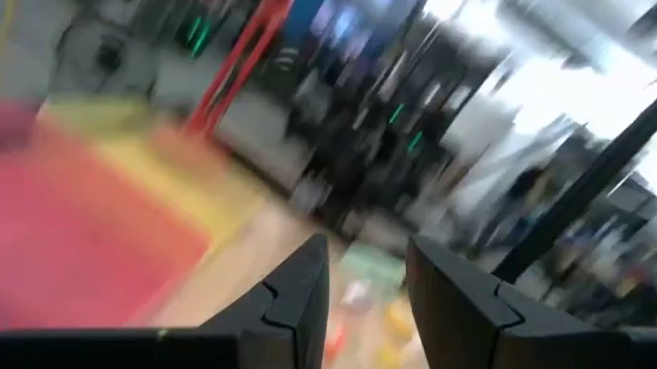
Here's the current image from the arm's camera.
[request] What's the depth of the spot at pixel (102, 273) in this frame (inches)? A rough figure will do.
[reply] 15 in
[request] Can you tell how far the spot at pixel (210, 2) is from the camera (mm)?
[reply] 3602 mm
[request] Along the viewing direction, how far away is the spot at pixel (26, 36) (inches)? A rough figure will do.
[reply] 104 in
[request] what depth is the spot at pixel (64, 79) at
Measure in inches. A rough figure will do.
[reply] 99 in
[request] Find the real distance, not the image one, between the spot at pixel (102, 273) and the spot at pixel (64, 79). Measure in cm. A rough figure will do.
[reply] 274 cm
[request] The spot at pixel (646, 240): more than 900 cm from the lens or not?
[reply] No
